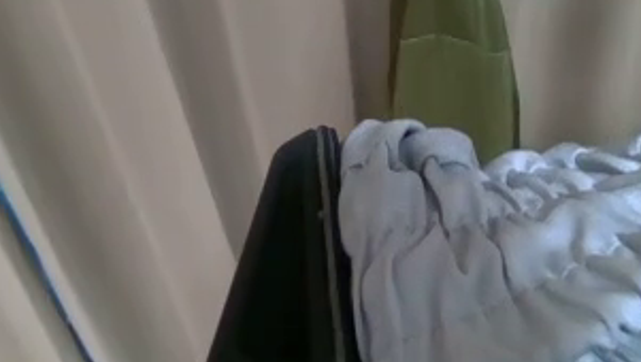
* **the spot at pixel (5,184) distance from lens:** 611 mm
* **the spot at pixel (331,15) vs the spot at pixel (531,90) farther:** The spot at pixel (531,90)
* **estimated 3D distance, the spot at pixel (173,275) to the spot at pixel (5,184):** 227 mm
